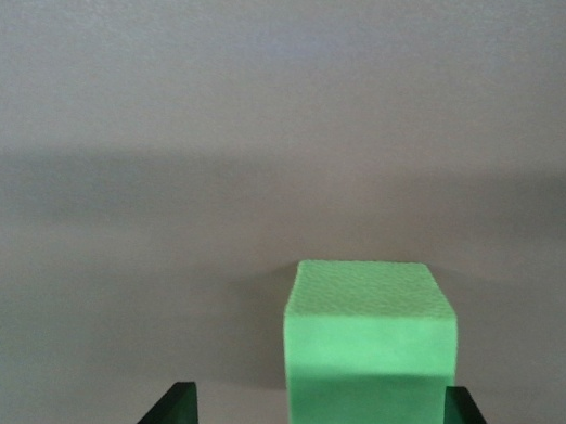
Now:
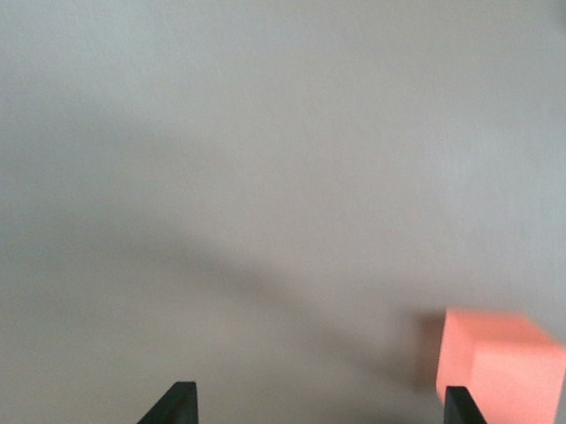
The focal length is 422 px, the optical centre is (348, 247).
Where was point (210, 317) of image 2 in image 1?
out of view
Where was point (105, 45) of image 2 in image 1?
out of view
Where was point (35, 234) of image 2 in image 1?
out of view
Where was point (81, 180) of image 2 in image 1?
out of view
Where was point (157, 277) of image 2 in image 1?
out of view
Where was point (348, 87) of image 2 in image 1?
out of view
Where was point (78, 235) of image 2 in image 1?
out of view
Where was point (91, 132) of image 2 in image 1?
out of view
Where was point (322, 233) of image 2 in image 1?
out of view
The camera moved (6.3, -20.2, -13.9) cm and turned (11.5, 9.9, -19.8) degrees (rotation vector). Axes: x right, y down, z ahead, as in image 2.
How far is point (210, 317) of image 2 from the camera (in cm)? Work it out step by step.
Match in image 1: out of view, so can't triangulate
Depth by eye ≈ 29.1 cm
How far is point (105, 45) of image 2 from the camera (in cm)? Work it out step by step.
Match in image 1: out of view, so can't triangulate
Depth by eye ≈ 25.6 cm
